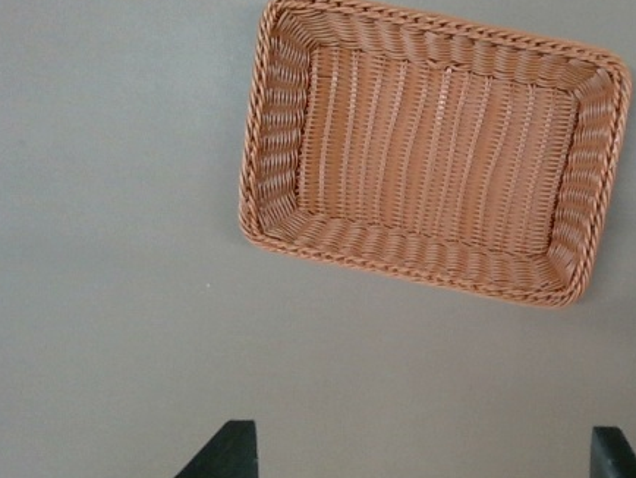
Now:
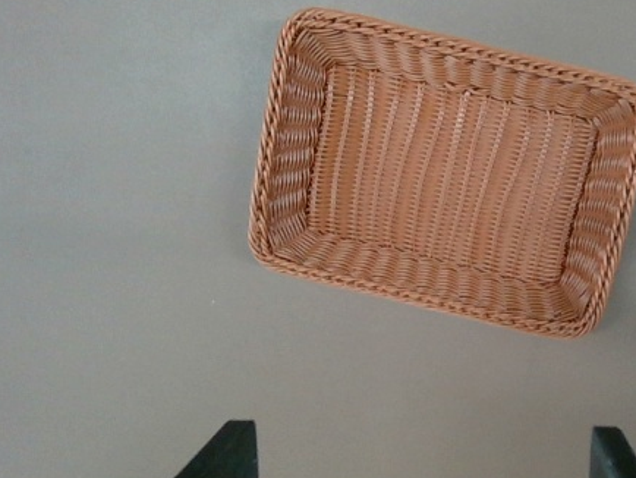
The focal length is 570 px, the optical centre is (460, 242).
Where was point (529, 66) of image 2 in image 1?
[507, 39]
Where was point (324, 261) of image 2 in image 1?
[314, 240]
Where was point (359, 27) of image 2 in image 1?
[339, 6]
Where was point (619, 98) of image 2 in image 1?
[597, 68]
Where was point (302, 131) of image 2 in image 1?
[288, 112]
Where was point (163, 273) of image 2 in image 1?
[158, 258]
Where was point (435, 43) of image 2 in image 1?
[414, 19]
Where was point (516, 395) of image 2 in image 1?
[508, 367]
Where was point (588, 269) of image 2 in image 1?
[573, 239]
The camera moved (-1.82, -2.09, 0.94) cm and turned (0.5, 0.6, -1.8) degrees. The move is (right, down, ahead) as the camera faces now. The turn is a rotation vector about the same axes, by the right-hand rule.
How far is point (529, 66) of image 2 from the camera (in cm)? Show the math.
Match in image 1: (507, 39)
Lens distortion: small
Corrected for the turn = (507, 39) rotated by (-0.5, -0.6, 1.8) degrees = (507, 46)
Shift in x = 507 − 529 = -22 px
Pixels from centre = 507 − 460 = 47 px
Depth = (focal length × move right − pixels from centre × move ahead) ÷ shift = (570 × (-1.82) − 47 × 0.94) ÷ (-22) = (-1037.4 − 44.18) ÷ (-22) = -1081.58 ÷ (-22) = 49.2 cm
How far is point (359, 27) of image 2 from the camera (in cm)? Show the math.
Match in image 1: (339, 6)
Lens distortion: small
Corrected for the turn = (339, 6) rotated by (-0.5, -0.6, 1.8) degrees = (341, 8)
Shift in y = 8 − 27 = -19 px
Pixels from centre = 8 − 242 = -234 px
Depth = (focal length × move down − pixels from centre × move ahead) ÷ shift = (570 × (-2.09) − (-234) × 0.94) ÷ (-19) = (-1191.3 − (-219.96)) ÷ (-19) = -971.34 ÷ (-19) = 51.1 cm
